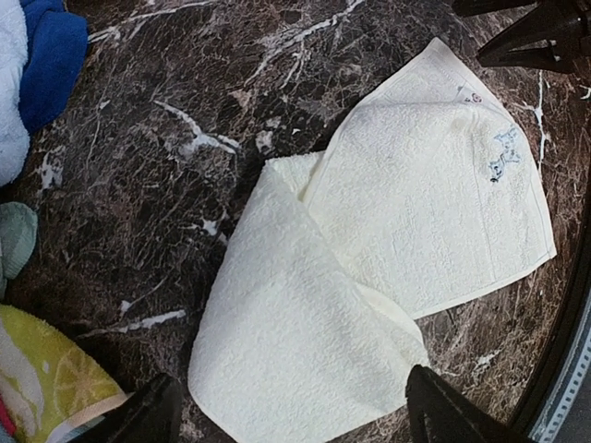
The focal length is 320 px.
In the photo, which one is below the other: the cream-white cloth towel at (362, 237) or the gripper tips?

The gripper tips.

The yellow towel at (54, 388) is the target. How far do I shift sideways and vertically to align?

13.7 cm to the left, then 5.3 cm down.

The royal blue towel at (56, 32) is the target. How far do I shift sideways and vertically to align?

17.1 cm to the left, then 14.9 cm up.

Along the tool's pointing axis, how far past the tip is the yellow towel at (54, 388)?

1.7 cm.

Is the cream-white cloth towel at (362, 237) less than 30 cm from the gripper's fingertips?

Yes.

